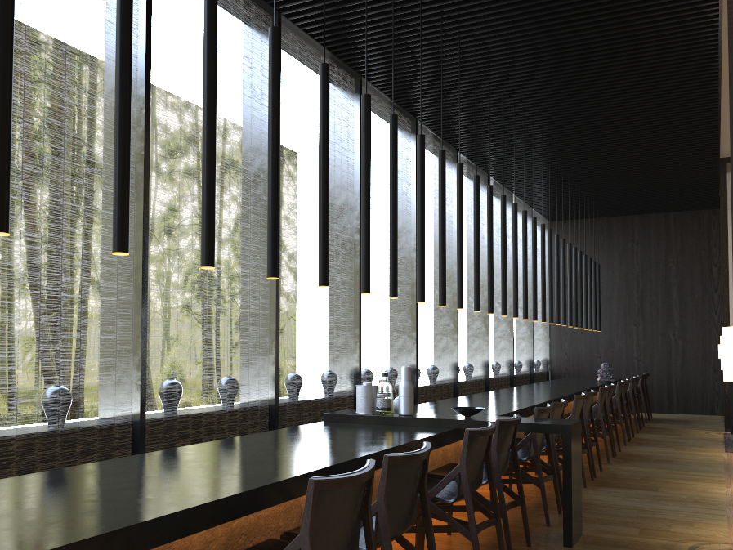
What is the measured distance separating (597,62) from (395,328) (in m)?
3.34

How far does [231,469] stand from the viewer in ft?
10.3

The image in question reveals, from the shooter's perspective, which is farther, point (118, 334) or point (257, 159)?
point (257, 159)

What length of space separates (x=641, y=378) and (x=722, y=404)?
3281mm

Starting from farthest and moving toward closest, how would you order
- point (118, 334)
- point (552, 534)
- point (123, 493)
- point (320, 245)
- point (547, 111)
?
1. point (547, 111)
2. point (552, 534)
3. point (118, 334)
4. point (320, 245)
5. point (123, 493)

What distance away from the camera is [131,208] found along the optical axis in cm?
446

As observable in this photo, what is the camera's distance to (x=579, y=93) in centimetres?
784

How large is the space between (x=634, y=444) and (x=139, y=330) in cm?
731

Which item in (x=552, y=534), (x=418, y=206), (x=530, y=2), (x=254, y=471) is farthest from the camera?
(x=530, y=2)

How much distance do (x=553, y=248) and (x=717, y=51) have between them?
873 centimetres

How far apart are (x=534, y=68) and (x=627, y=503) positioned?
4.08 meters

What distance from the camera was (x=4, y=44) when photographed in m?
2.24

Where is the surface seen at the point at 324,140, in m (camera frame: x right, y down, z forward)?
(-0.23, -0.75, 4.10)

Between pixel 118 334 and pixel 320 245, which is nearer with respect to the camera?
pixel 320 245

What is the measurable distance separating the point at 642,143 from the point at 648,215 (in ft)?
17.4

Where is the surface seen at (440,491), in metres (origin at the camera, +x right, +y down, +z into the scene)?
(0.41, 1.19, 3.92)

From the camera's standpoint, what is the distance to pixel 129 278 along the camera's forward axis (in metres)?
4.42

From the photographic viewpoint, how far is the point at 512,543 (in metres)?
4.51

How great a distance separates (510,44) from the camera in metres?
6.60

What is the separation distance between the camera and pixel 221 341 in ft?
85.9

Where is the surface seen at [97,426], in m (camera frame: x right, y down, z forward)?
(-1.54, 0.87, 4.07)

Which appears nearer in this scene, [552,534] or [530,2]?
[552,534]

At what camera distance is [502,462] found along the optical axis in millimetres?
4340
